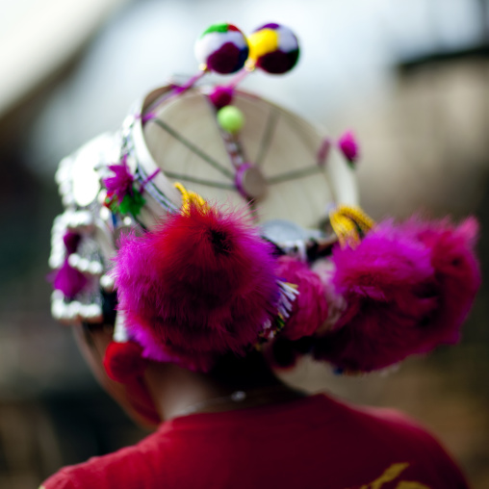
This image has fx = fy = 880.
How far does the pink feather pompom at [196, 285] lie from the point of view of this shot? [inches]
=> 20.6 inches
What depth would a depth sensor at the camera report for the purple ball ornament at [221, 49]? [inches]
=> 23.9 inches
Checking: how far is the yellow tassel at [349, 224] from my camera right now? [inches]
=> 25.1 inches
